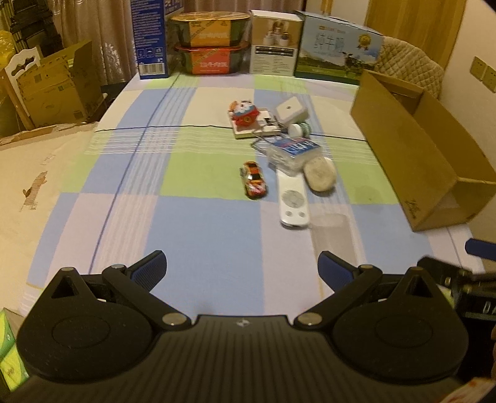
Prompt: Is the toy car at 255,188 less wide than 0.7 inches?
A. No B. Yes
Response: A

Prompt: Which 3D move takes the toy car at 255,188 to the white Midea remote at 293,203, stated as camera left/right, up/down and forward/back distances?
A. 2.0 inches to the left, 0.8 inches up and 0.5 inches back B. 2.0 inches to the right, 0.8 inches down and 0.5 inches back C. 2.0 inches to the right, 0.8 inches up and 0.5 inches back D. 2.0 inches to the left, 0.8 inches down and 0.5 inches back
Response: B

